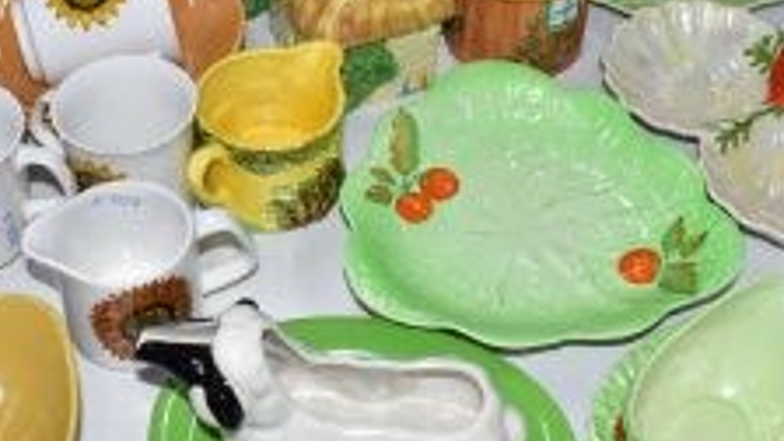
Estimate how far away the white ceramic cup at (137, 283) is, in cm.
81.9
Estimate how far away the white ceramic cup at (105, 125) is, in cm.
90.8
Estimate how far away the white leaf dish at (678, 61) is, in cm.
97.4
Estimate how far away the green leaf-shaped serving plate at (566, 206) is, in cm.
88.3
